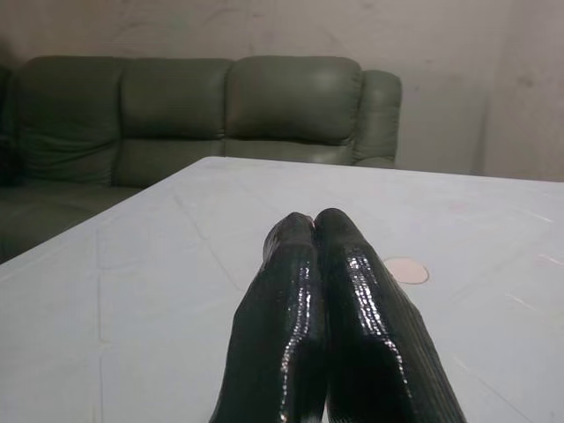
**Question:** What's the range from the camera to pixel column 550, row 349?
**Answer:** 25.6 centimeters

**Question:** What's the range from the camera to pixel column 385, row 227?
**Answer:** 44.9 centimeters

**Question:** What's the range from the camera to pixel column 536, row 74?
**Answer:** 106.4 centimeters

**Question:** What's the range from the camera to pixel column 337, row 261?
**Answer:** 7.1 centimeters

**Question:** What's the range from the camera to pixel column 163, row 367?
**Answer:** 23.3 centimeters

